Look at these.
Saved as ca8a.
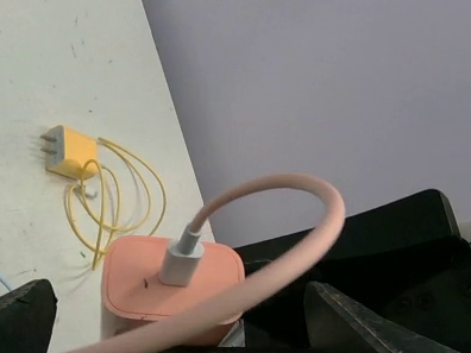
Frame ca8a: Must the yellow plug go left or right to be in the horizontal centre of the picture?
Right
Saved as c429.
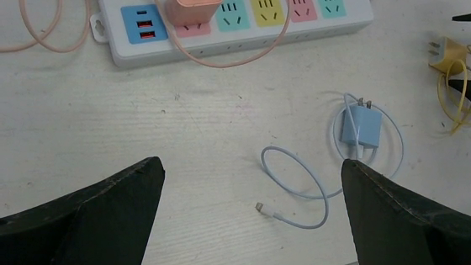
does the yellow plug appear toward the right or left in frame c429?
Right
